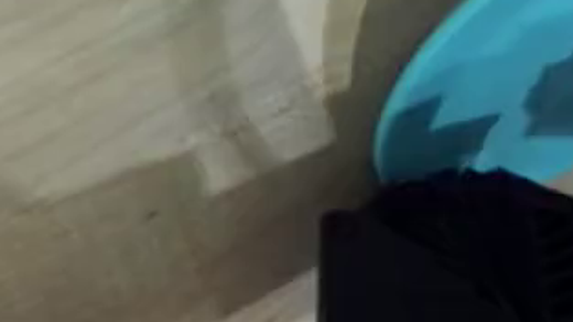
Question: The surface at (21, 172) is how far from the surface at (405, 105)?
Answer: Somewhere around 10.3 centimetres.

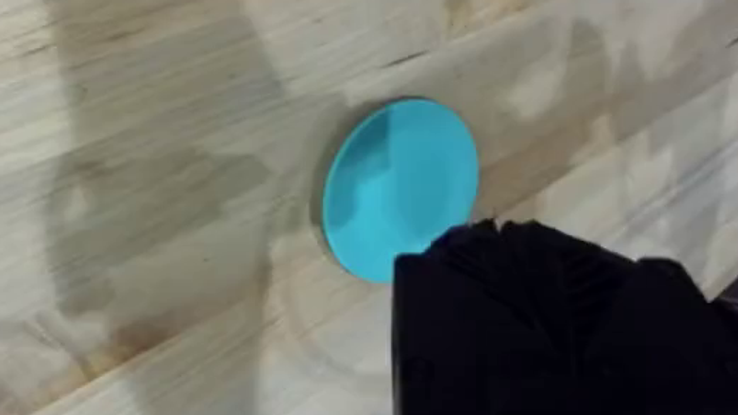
Question: The surface at (105, 13) is how far from the surface at (210, 410)?
Answer: Somewhere around 21.1 centimetres.

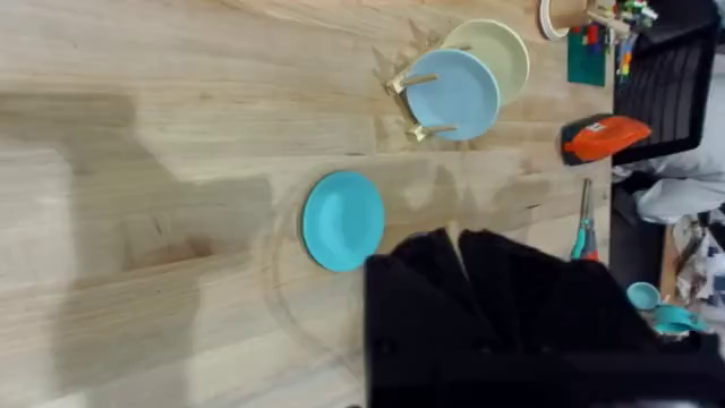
Question: The surface at (109, 234) is how far from the surface at (406, 266)?
Answer: Somewhere around 28.5 centimetres.

